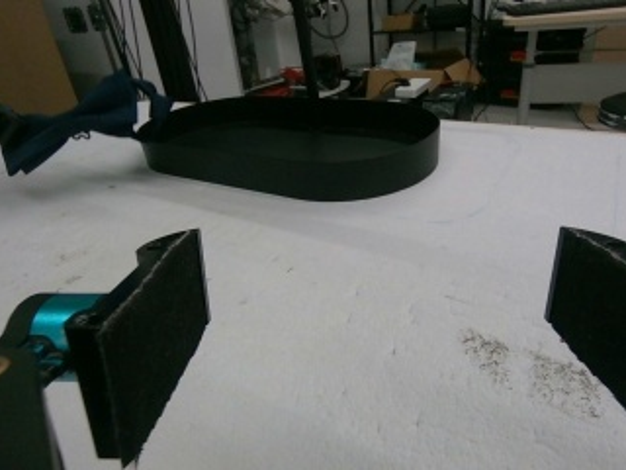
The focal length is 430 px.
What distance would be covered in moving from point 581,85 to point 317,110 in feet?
5.218

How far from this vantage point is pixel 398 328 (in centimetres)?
18.5

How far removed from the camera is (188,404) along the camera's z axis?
16.4cm

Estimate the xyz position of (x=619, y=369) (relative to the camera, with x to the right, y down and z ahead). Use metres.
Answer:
(0.057, 0.025, 0.076)

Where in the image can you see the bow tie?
[83, 118]

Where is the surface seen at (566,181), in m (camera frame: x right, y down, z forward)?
(0.174, -0.037, 0.283)

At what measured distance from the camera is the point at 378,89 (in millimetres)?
2003

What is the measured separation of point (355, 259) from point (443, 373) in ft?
0.288

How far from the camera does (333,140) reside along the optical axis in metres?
0.417

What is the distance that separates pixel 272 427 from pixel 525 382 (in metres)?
0.093

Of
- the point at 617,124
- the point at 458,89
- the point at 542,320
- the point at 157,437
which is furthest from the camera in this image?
the point at 458,89

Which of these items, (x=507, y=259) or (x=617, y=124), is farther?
(x=617, y=124)

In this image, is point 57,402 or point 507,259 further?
point 507,259

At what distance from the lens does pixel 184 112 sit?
0.471 m

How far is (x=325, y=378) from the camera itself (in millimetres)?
165

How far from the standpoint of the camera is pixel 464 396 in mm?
150

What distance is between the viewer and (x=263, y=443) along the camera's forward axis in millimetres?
146

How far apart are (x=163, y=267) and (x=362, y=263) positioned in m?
0.157
